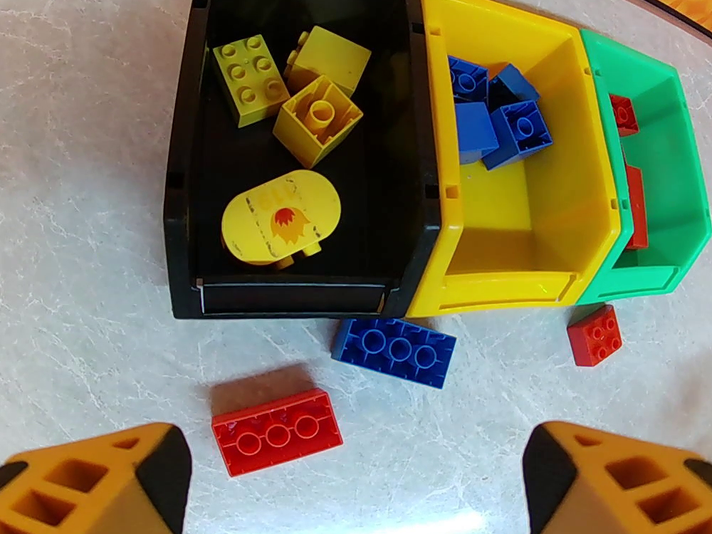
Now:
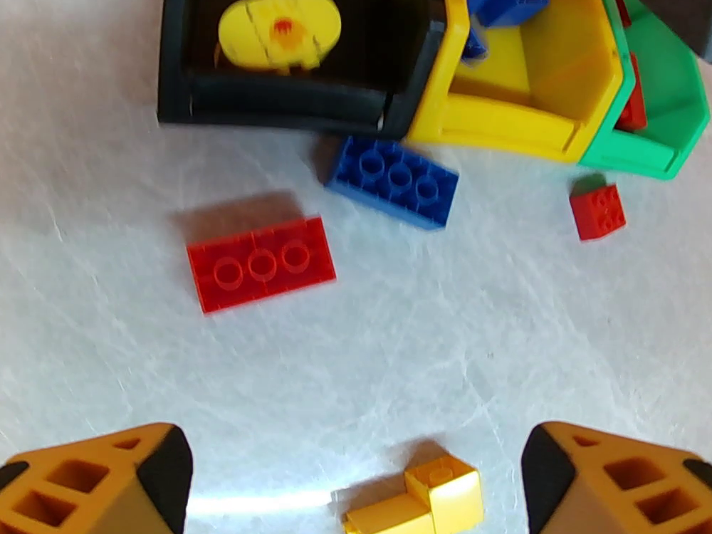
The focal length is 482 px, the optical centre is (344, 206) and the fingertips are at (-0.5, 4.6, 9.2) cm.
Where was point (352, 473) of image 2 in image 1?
out of view
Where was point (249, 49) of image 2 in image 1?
[252, 246]
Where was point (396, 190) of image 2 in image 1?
[397, 359]
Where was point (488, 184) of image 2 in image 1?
[487, 330]
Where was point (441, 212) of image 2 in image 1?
[439, 373]
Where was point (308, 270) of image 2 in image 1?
[318, 437]
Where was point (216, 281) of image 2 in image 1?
[238, 449]
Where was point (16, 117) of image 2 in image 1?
[39, 291]
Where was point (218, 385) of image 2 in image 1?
[245, 519]
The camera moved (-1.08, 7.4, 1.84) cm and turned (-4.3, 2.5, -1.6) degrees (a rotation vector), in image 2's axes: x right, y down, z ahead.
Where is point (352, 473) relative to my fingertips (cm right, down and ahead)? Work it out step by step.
Match in image 1: out of view, so can't triangulate
Depth: about 23.3 cm
Right of the camera: about 0.4 cm
Down from the camera: about 14.7 cm
From the fingertips = (right, down, depth) - fingertips = (0.4, 14.7, 23.3) - (-0.5, 4.6, 9.2) = (0.9, 10.1, 14.1) cm
Between the fingers? no
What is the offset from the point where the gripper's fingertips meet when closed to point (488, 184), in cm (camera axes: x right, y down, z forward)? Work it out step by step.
Match in image 1: (487, 330)
Lens distortion: too large to triangulate
Depth: about 28.5 cm
Right of the camera: about 8.8 cm
Down from the camera: about -1.4 cm
From the fingertips = (right, down, depth) - fingertips = (8.8, -1.4, 28.5) - (-0.5, 4.6, 9.2) = (9.3, -6.0, 19.3) cm
Between the fingers? no
